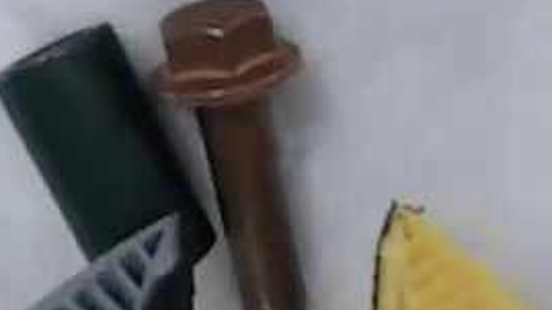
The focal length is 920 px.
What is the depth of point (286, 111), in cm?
13.5
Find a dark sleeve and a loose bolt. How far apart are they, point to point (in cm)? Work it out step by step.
Dark sleeve: at (95, 140), depth: about 12.6 cm
Loose bolt: at (253, 220), depth: about 13.3 cm
Gap across the image: about 2.5 cm
Depth gap = 13.3 - 12.6 = 0.7 cm
Total distance = sqrt(gap across the image^2 + depth gap^2) = sqrt(2.5^2 + 0.7^2) = 2.6 cm
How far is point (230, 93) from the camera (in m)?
0.123
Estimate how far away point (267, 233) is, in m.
0.133
